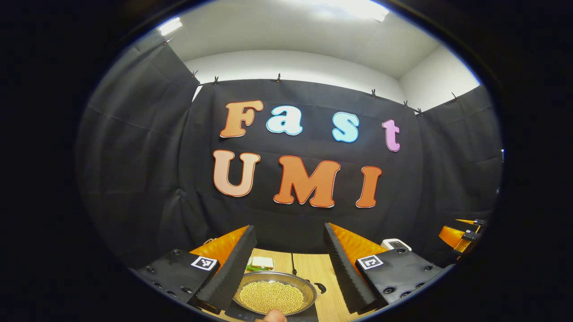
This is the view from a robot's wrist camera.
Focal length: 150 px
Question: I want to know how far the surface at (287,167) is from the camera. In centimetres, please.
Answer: 81.7 centimetres

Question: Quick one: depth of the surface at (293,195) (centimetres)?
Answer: 80.3 centimetres

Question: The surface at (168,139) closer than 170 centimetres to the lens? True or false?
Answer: true

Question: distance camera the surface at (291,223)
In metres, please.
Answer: 0.790 metres

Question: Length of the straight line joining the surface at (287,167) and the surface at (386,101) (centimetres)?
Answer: 107.9 centimetres

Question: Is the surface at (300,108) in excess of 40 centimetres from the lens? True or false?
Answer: true

